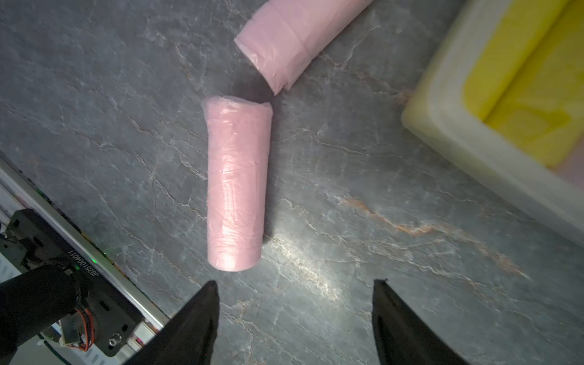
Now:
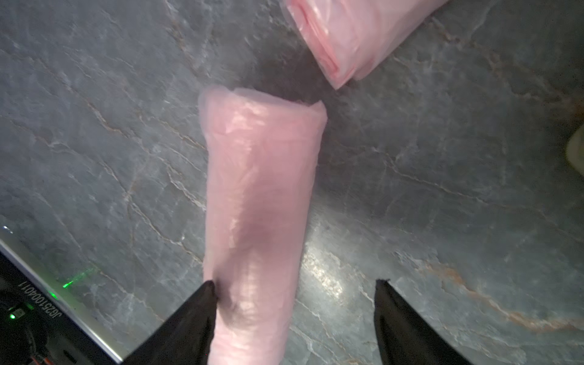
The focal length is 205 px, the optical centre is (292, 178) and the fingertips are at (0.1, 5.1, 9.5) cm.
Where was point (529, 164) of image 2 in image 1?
[389, 130]
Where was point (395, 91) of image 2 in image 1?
[311, 95]
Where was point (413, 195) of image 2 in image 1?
[330, 155]
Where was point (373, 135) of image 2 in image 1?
[302, 121]
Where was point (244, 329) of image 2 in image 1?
[233, 231]
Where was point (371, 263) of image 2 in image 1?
[311, 203]
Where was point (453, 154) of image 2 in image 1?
[348, 128]
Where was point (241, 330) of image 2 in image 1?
[231, 233]
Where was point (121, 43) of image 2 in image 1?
[151, 78]
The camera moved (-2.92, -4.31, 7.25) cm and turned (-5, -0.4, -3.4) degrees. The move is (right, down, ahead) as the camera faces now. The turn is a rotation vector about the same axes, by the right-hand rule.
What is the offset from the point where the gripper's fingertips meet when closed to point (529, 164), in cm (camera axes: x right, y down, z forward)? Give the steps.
In image 1: (389, 130)
Lens distortion: small
Corrected for the turn = (389, 130) rotated by (5, 0.4, 3.4) degrees = (396, 117)
Disparity in x = 396 − 529 = -133 px
Pixels from centre = 396 − 292 = 104 px
Depth = (focal length × move right − pixels from centre × move ahead) ÷ disparity = (205 × (-2.92) − 104 × 7.25) ÷ (-133) = (-598.6 − 754) ÷ (-133) = -1352.6 ÷ (-133) = 10.2 cm
Right of the camera = (x − centre x) × depth ÷ focal length = (529 − 292) × 10.2 ÷ 205 = 11.8 cm
Down from the camera = (y − centre y) × depth ÷ focal length = (164 − 178) × 10.2 ÷ 205 = -0.7 cm
Offset = (right, down, depth) − fingertips = (11.8, -0.7, 10.2) − (0.1, 5.1, 9.5) = (11.7, -5.8, 0.7) cm
Between the fingers? no
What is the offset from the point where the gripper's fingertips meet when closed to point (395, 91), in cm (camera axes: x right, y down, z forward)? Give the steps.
In image 1: (311, 95)
Lens distortion: small
Corrected for the turn = (311, 95) rotated by (5, 0.4, 3.4) degrees = (319, 75)
Disparity in x = 319 − 395 = -76 px
Pixels from centre = 319 − 292 = 27 px
Depth = (focal length × move right − pixels from centre × move ahead) ÷ disparity = (205 × (-2.92) − 27 × 7.25) ÷ (-76) = (-598.6 − 195.75) ÷ (-76) = -794.35 ÷ (-76) = 10.5 cm
Right of the camera ≈ 5.3 cm
Down from the camera ≈ -4.2 cm
Offset = (right, down, depth) − fingertips = (5.3, -4.2, 10.5) − (0.1, 5.1, 9.5) = (5.2, -9.3, 1.0) cm
Between the fingers? no
